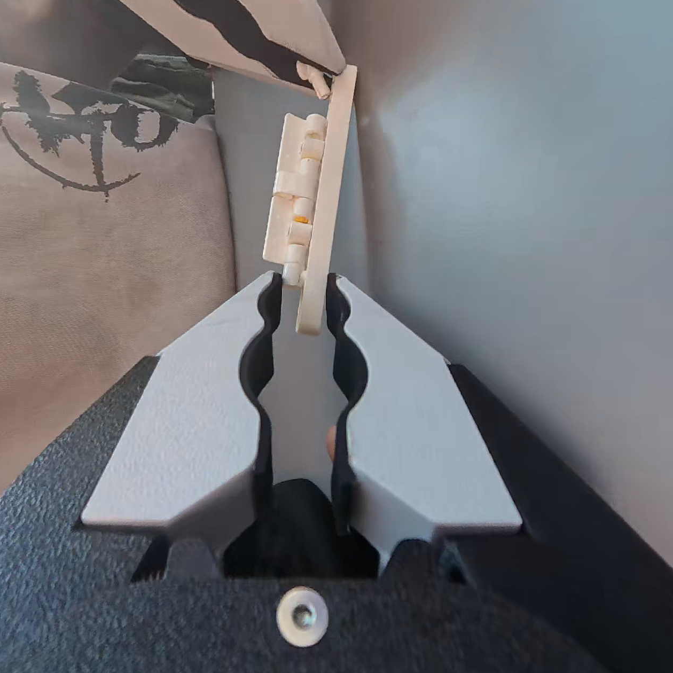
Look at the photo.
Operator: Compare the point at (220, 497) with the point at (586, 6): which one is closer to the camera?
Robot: point at (220, 497)
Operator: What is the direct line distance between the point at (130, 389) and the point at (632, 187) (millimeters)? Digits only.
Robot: 104
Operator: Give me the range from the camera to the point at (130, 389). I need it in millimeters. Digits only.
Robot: 84
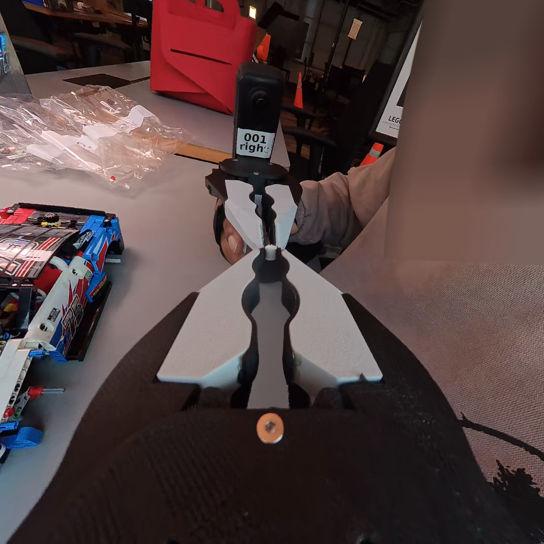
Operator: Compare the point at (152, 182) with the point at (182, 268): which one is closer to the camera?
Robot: point at (182, 268)
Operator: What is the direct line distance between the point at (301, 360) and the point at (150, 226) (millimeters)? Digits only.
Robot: 386
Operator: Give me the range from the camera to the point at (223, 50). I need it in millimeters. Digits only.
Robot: 727
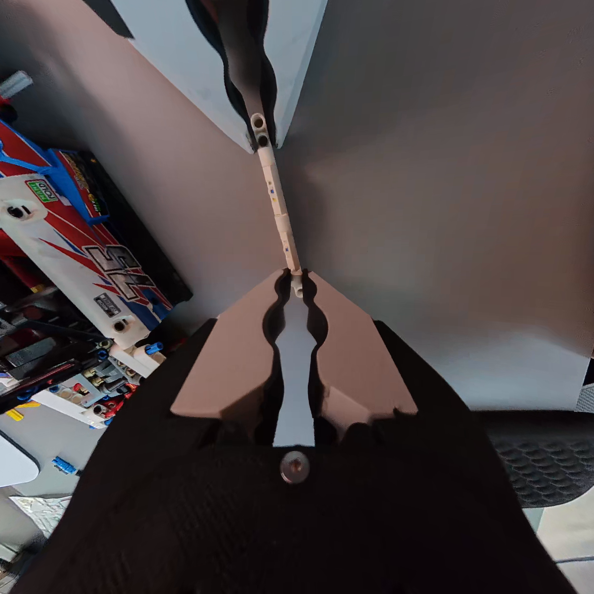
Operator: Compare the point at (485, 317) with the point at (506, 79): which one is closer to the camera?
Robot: point at (506, 79)
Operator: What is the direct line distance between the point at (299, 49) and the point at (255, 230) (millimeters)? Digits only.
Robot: 86
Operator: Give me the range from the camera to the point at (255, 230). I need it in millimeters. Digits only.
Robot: 156
